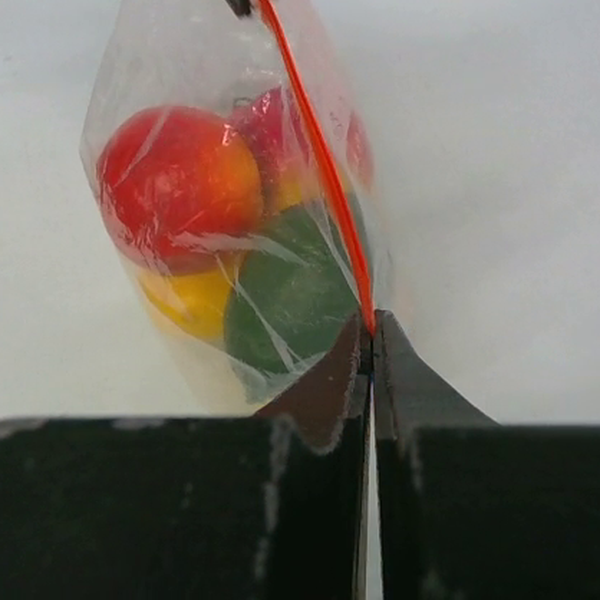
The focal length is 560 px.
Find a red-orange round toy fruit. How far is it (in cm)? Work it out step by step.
Location: (177, 172)
Opposite edges: (101, 198), (261, 179)
Apparent size = √((261 − 101)² + (198 − 179)²) = 161 px
Real size ≈ 6.9 cm
Distance = focal length × real size / apparent size = 560 × 6.9 / 161 = 24.0 cm
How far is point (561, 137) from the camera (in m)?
0.474
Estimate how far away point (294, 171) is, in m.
0.249
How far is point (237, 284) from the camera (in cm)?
24.0
